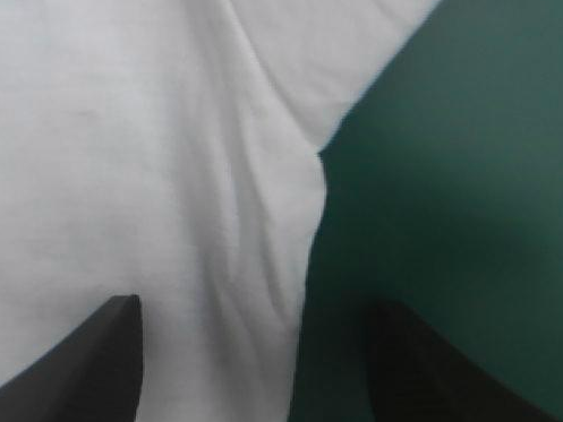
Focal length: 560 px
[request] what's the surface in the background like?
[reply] it's a plain dark green surface.
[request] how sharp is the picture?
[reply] it's pretty soft and blurry, especially close to the camera.
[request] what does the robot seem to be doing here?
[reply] it looks like it's handling some white fabric, maybe to grab or fold it, though it's hard to be sure.
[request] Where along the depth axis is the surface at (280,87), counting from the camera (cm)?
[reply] 11.4 centimetres
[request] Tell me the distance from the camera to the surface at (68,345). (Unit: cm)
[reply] 9.4 centimetres
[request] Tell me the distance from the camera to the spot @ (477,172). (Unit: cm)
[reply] 11.8 centimetres
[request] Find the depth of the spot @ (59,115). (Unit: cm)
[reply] 11.7 centimetres
